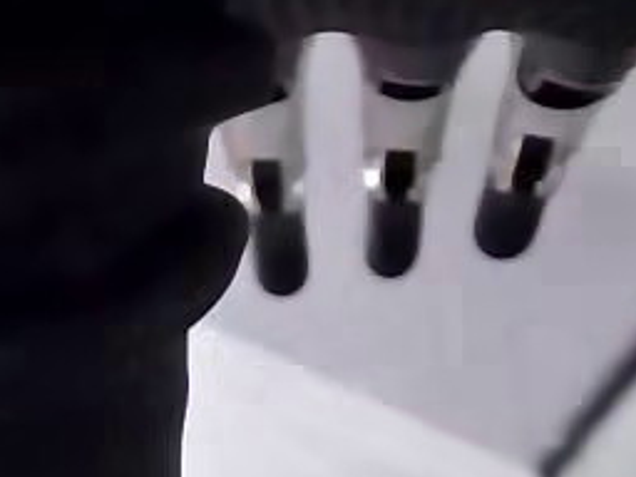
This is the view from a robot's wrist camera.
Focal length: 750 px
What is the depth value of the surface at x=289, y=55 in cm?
8.3 centimeters
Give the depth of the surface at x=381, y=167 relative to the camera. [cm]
14.3 centimeters
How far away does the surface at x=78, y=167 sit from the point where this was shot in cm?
5.6 centimeters
